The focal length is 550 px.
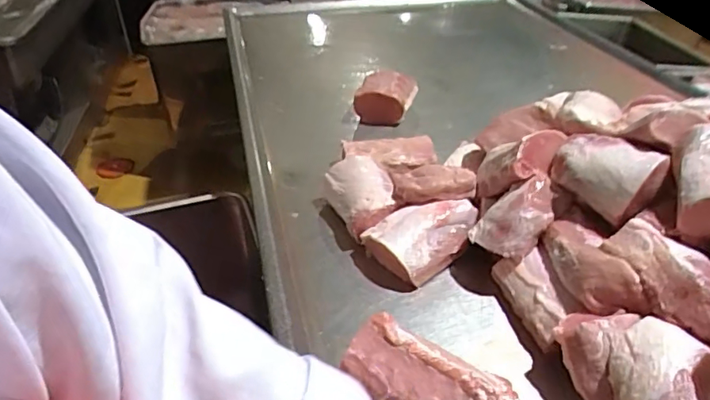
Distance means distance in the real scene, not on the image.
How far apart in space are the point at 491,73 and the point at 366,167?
68.2cm

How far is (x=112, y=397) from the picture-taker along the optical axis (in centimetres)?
27.1

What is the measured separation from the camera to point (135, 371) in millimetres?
278

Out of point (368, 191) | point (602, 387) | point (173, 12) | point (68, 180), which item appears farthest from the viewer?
point (173, 12)

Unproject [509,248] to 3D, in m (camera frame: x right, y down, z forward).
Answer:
(0.221, 0.070, 0.783)

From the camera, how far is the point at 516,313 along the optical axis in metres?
0.772

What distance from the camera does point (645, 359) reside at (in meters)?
0.574

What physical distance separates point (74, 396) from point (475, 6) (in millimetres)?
2116

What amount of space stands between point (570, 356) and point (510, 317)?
14.4 centimetres

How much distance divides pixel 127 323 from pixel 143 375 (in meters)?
0.028

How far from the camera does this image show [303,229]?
991mm

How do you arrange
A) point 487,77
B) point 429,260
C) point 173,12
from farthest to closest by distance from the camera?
point 173,12 > point 487,77 > point 429,260

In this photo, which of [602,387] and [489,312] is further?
[489,312]

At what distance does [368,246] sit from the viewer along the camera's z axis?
0.878 metres

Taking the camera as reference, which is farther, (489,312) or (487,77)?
(487,77)

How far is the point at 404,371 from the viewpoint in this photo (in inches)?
25.13

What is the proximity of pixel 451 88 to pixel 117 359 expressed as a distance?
4.193 ft

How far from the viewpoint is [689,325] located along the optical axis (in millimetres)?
598

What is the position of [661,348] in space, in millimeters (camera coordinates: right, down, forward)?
(319, 154, 571)

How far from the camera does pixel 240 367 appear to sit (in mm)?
321

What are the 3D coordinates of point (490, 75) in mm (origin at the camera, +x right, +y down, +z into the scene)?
(362, -334, 1470)

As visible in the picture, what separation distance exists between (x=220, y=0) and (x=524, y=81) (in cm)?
179.6

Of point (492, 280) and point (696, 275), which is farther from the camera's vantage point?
point (492, 280)
